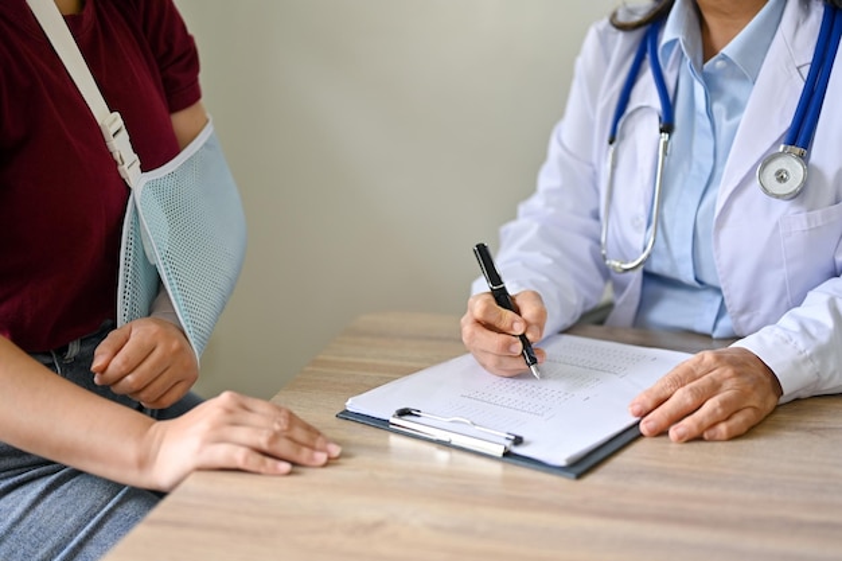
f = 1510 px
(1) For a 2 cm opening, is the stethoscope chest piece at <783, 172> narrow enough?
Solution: nope
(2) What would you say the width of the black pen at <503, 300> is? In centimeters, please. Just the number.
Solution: 1.2
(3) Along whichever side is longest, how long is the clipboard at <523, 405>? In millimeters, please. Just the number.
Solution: 294
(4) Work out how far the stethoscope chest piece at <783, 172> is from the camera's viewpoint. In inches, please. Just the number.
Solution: 54.5
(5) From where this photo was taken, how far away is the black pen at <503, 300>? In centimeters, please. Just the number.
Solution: 136.1
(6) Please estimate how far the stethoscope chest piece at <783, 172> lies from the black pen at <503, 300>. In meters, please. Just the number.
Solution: 0.284
